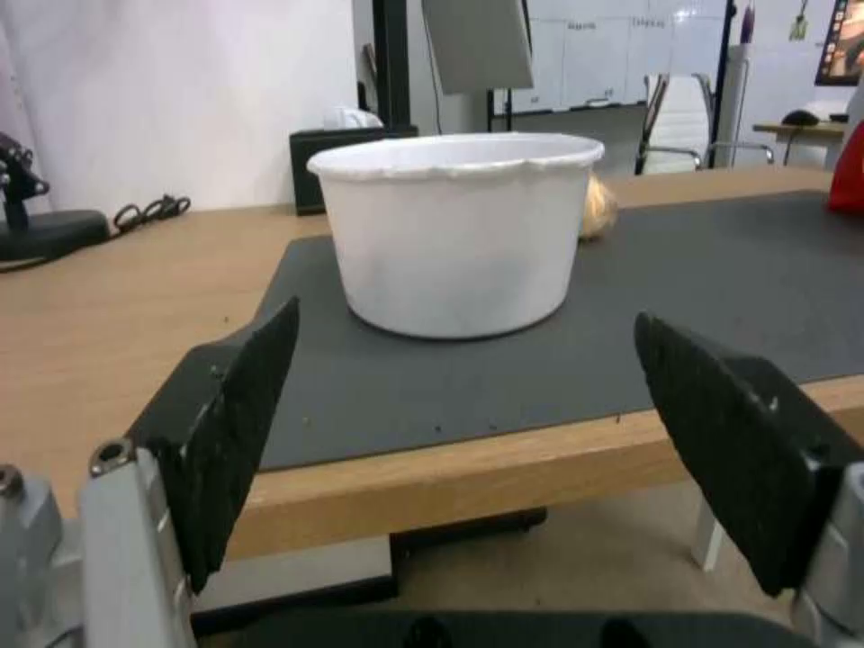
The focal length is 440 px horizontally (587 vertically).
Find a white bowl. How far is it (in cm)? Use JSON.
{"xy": [454, 226], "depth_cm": 26.6}
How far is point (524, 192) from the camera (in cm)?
26.5
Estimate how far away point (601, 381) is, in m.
0.259
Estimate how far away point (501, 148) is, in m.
0.440
